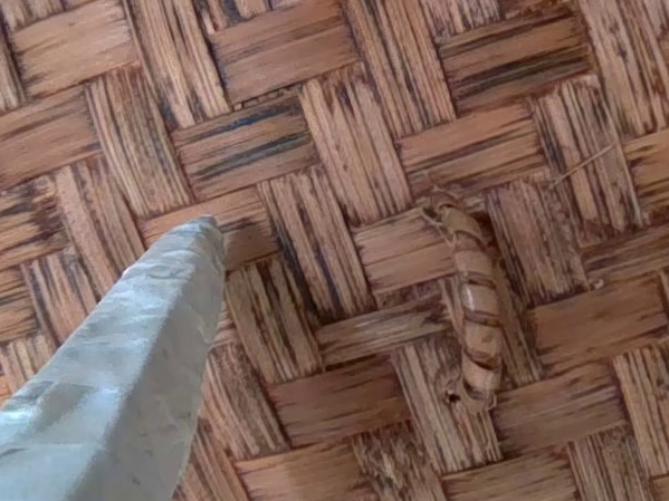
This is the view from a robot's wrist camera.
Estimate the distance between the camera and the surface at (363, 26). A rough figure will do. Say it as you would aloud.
thirteen centimetres
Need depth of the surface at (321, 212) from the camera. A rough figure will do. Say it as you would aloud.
fourteen centimetres
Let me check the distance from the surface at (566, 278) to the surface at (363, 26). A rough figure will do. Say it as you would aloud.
six centimetres
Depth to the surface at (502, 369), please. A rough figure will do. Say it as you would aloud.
fourteen centimetres
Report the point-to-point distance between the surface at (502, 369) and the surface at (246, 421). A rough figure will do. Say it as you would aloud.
six centimetres
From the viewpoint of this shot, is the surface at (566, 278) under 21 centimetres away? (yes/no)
yes
